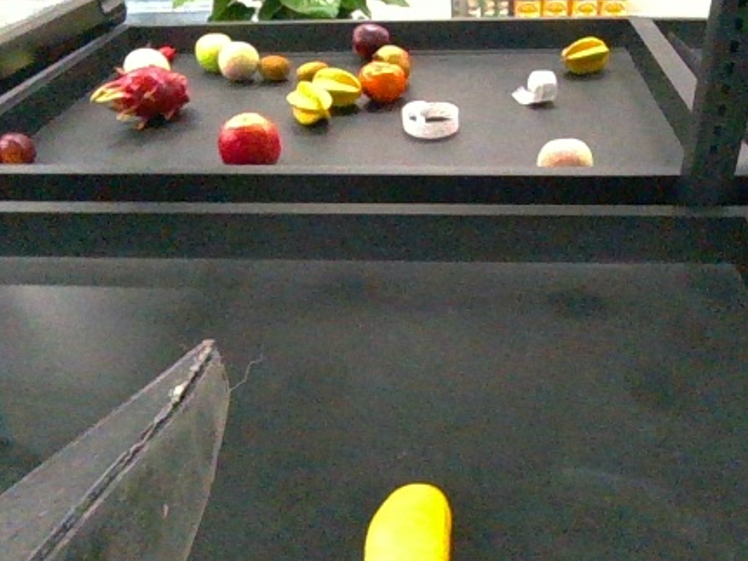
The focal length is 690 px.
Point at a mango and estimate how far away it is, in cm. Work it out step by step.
Pixel: (406, 549)
Opposite edges: (365, 545), (450, 550)
Apparent size = √((450 − 365)² + (550 − 545)²) = 85 px
Actual size ≈ 6.1 cm
Depth = focal length × actual size ÷ apparent size = 690 × 6.1 ÷ 85 = 49.5 cm
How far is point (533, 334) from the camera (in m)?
0.737
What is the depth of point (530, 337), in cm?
73.2
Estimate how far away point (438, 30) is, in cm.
150.7
